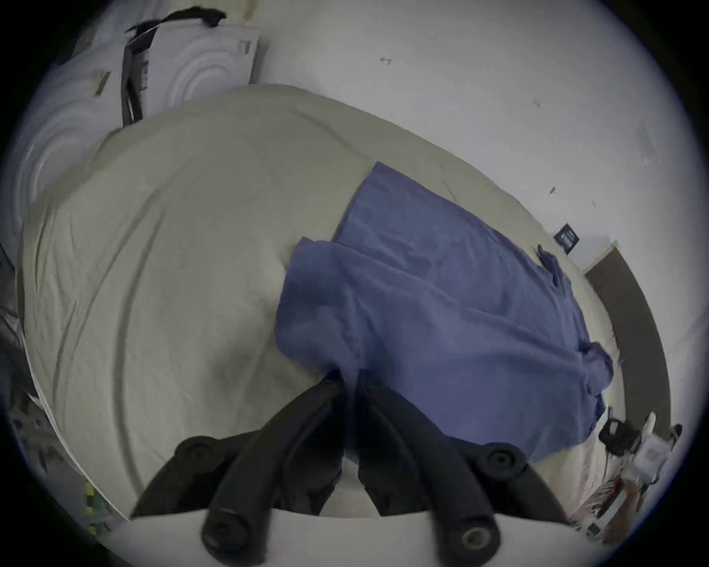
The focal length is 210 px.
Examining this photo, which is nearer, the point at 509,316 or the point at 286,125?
the point at 509,316

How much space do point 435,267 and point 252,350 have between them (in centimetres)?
18.1

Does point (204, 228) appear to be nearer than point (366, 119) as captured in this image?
Yes

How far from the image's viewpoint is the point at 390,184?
0.893 feet

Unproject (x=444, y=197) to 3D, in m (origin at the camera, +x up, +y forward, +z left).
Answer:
(0.152, 0.324, -0.156)

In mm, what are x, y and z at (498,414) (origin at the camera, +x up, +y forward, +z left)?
(-122, 140, -134)

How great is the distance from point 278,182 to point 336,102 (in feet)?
2.42

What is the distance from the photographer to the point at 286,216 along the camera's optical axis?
178 millimetres

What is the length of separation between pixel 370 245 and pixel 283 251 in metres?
0.08

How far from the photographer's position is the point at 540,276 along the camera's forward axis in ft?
0.95

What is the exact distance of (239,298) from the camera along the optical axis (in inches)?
5.01

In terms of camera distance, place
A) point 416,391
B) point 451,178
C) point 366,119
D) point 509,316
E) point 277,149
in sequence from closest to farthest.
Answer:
point 416,391
point 509,316
point 277,149
point 451,178
point 366,119

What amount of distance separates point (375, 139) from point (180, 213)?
41.9cm

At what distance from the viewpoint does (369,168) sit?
0.29 m

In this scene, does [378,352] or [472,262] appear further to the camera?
[472,262]

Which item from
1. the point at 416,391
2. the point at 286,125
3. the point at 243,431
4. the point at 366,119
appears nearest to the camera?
the point at 243,431

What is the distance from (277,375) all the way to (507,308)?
258 mm

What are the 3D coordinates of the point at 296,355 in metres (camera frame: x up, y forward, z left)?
(-0.043, 0.119, 0.036)

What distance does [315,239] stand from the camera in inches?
6.86

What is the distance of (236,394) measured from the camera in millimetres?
97

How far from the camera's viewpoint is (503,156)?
66.8cm

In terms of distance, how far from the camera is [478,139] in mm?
667

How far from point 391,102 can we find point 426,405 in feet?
3.41
